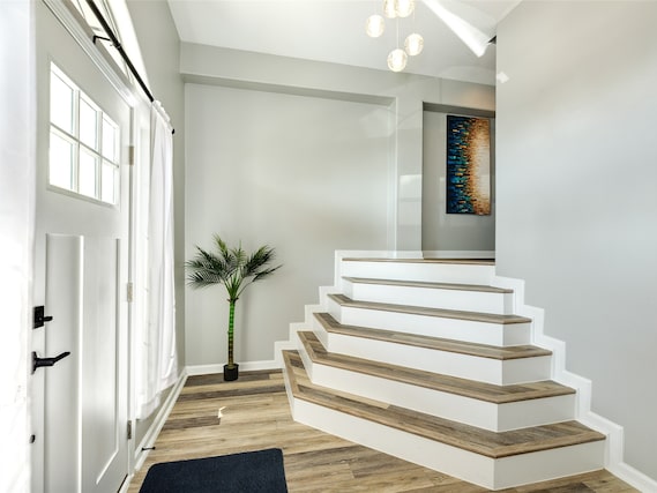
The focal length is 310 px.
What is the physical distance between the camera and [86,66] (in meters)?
1.30

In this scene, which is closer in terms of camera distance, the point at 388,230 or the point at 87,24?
the point at 87,24

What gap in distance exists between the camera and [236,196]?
3.20m

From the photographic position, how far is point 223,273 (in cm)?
294

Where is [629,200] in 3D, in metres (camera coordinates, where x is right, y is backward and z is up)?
(1.62, -1.66, 0.25)

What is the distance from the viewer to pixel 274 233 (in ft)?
10.8

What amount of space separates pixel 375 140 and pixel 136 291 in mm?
2829

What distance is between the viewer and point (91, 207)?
4.48 feet

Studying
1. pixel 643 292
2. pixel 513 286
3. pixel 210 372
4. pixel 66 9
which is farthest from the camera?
pixel 210 372

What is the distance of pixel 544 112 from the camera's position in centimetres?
220

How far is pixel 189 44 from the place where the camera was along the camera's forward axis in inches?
116

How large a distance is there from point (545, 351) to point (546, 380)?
0.18 m

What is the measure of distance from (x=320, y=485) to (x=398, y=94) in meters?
3.51

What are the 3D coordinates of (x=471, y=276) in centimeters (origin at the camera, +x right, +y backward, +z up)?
(125, -270, -26)

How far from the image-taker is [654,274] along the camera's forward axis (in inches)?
60.9

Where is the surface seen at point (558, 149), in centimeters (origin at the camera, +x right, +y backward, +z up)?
(155, -209, 66)

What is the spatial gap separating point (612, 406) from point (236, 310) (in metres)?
2.91

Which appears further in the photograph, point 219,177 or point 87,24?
point 219,177

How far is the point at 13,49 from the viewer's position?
0.66m

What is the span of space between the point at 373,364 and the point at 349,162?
2.18m

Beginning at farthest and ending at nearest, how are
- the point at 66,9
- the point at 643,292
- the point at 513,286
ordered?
the point at 513,286 > the point at 643,292 > the point at 66,9

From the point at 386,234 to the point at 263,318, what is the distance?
5.37 feet

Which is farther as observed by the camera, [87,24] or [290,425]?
[290,425]
